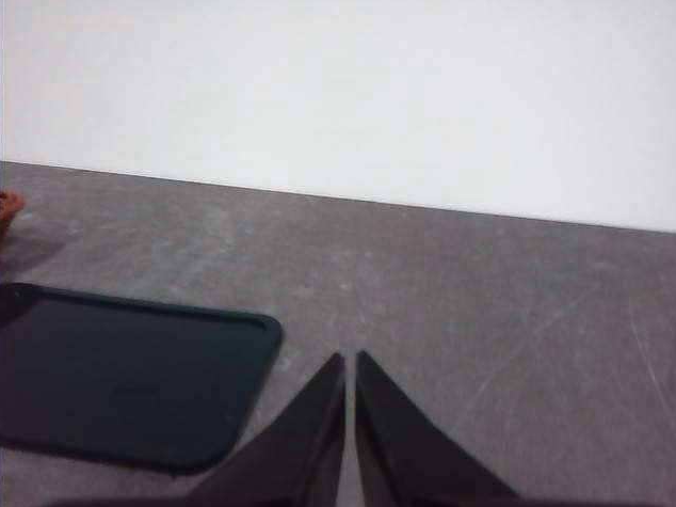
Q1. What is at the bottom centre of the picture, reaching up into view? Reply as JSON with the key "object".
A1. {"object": "gripper fingers"}

Q2. I want to know how far the spot at [453, 393] is from the camera.
A2. 35.5 cm.

Q3. The dark tray at [116, 376] closer than 20 cm to the lens?
A3. No.

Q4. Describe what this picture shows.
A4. A dark tray lies on a mottled grey surface in front of a plain white background, with part of an orange-brown object at the left edge and dark gripper fingers at the bottom.

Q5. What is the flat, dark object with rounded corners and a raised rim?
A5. A dark tray

